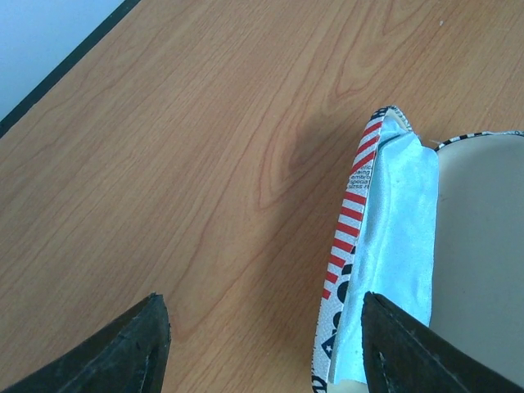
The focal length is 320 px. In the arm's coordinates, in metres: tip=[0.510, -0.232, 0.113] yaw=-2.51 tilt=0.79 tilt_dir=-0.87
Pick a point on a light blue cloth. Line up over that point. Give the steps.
Light blue cloth: pixel (394, 257)
Spot straight below the gripper: (276, 315)
Gap right in the picture ≈ 0.066 m
Gap up in the picture ≈ 0.030 m
Picture right, in the arm's axes = (cos(yaw), sin(yaw)) = (cos(-2.51), sin(-2.51)) = (-0.807, -0.590)
Picture up, in the arm's axes = (-sin(yaw), cos(yaw)) = (0.590, -0.807)
Move = gap right × picture right + gap up × picture up = 0.066 × (-0.807, -0.590) + 0.030 × (0.590, -0.807) = (-0.036, -0.063) m
Target = tip + move = (0.510, -0.232) + (-0.036, -0.063) = (0.474, -0.295) m
Distance to move = √((-0.036)² + (-0.063)²) = 0.073 m
Lined up before moving (within 0.02 m)? 0.073 ≥ 0.02, so no
